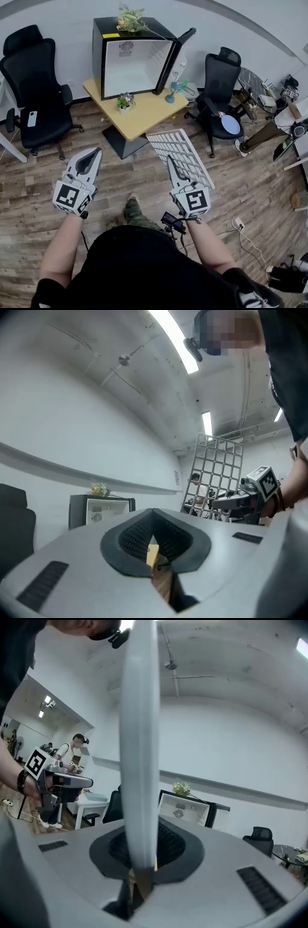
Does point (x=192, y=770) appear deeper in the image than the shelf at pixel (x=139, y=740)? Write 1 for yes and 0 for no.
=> 1
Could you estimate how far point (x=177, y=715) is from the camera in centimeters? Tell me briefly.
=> Depth: 135cm.
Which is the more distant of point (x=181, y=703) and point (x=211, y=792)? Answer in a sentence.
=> It would be point (x=181, y=703).
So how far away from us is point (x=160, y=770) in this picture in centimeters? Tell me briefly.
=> Depth: 126cm.
